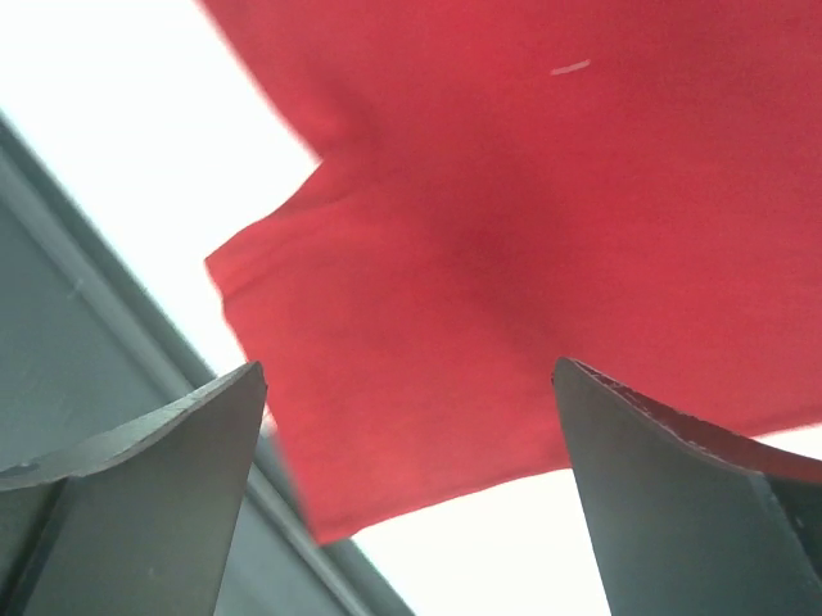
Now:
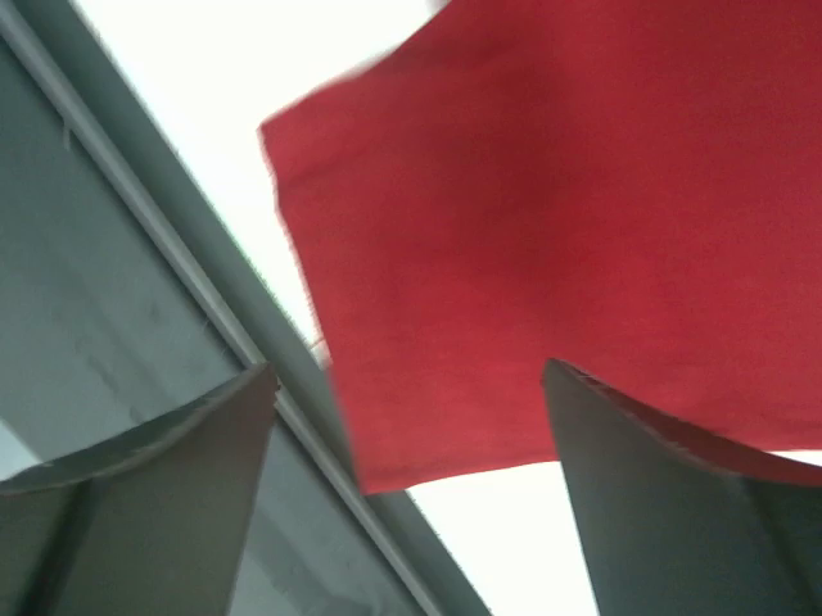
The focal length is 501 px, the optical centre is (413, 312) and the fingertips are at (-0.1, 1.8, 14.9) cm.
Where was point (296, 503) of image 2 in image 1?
[266, 567]
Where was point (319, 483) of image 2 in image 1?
[283, 545]
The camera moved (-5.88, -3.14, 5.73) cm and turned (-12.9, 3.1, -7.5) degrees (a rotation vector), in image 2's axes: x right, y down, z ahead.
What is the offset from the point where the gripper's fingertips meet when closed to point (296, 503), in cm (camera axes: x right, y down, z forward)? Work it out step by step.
Same point in image 1: (266, 567)
Lens distortion: small
Without the rotation = (266, 567) rotated by (12.9, -3.1, 7.5) degrees = (226, 420)
Parallax in y = 420 - 503 = -83 px
Pixels from centre = 420 - 312 = 108 px
Depth = (focal length · move down - pixels from centre · move ahead) / parallax = (501 · (-3.14) - 108 · 5.73) / (-83) = (-1573.14 - 618.84) / (-83) = -2191.98 / (-83) = 26.4 cm
Right of the camera ≈ -6.3 cm
Down from the camera ≈ 10.2 cm
Offset = (right, down, depth) - fingertips = (-6.3, 10.2, 26.4) - (-0.1, 1.8, 14.9) = (-6.2, 8.4, 11.5) cm
Would closing now pinch that exact spot? no
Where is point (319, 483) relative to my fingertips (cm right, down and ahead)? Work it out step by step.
Same point in image 1: (283, 545)
Lens distortion: small
Without the rotation = (283, 545) rotated by (12.9, -3.1, 7.5) degrees = (243, 403)
Parallax in y = 403 - 483 = -80 px
Pixels from centre = 403 - 312 = 91 px
Depth = (focal length · move down - pixels from centre · move ahead) / parallax = (501 · (-3.14) - 91 · 5.73) / (-80) = (-1573.14 - 521.43) / (-80) = -2094.57 / (-80) = 26.2 cm
Right of the camera = (x - centre x) · depth / focal length = (319 - 413) · 26.2 / 501 = -4.9 cm
Down from the camera = (y - centre y) · depth / focal length = (483 - 312) · 26.2 / 501 = 8.9 cm
Offset = (right, down, depth) - fingertips = (-4.9, 8.9, 26.2) - (-0.1, 1.8, 14.9) = (-4.8, 7.1, 11.3) cm
Would closing now pinch that exact spot? no
